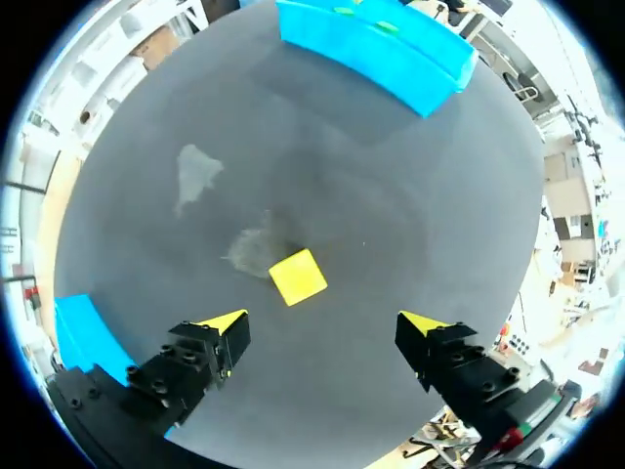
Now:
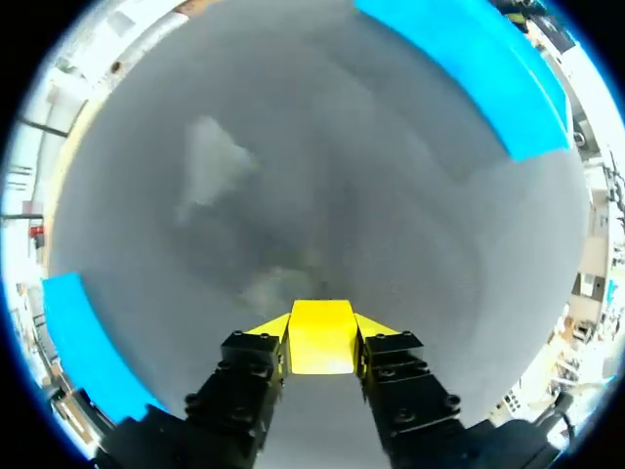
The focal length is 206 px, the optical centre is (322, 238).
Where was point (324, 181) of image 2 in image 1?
[270, 169]
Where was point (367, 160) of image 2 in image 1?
[297, 149]
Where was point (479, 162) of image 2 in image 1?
[391, 129]
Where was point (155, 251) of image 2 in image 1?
[159, 246]
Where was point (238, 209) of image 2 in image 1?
[217, 199]
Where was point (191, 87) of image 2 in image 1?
[169, 123]
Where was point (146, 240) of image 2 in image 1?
[151, 240]
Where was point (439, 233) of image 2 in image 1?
[363, 185]
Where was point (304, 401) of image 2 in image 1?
[293, 350]
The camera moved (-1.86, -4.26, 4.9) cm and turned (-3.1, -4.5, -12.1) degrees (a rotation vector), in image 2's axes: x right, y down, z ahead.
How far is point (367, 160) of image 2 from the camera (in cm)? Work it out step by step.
In image 1: (297, 149)
Lens distortion: too large to triangulate
Estimated depth ≈ 11.9 cm
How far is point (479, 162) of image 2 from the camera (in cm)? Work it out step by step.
In image 1: (391, 129)
Lens distortion: too large to triangulate
Estimated depth ≈ 12.1 cm
